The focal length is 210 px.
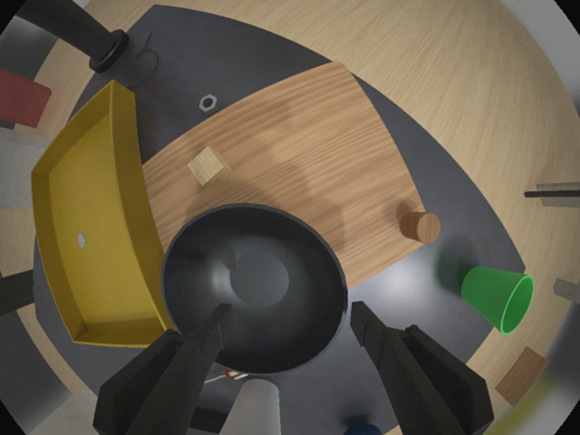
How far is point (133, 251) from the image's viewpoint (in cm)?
16.5

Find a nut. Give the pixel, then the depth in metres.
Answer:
(207, 101), 0.202 metres

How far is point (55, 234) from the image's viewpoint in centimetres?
21.8

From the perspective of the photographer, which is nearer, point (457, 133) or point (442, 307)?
point (442, 307)

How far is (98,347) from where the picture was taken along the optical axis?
23.4cm

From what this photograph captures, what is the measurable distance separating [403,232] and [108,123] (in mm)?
406

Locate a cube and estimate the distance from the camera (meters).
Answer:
[209, 168], 0.181 meters

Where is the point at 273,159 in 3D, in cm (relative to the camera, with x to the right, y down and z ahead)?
(-1.7, -5.7, 20.5)

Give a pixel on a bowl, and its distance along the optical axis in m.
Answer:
(259, 285), 0.209 m

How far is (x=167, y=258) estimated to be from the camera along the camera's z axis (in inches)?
5.96

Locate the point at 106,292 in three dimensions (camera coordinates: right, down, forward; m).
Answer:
(-0.272, 0.111, 0.218)

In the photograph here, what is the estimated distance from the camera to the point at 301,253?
19.5 centimetres

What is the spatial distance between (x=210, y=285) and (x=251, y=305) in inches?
1.89

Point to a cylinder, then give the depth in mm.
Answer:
(420, 227), 169 mm

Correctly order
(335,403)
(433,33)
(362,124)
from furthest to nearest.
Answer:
(433,33)
(335,403)
(362,124)

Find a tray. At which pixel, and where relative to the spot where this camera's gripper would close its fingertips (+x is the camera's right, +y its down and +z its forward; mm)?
[93,212], offset (-281, -77, 73)

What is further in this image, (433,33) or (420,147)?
(433,33)

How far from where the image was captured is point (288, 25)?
2.939 ft

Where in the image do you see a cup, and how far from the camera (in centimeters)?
(255,410), 16.2 centimeters

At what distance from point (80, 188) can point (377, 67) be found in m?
1.32

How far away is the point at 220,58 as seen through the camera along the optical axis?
202 millimetres

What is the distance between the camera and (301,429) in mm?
229

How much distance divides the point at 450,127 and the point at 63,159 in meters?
1.55
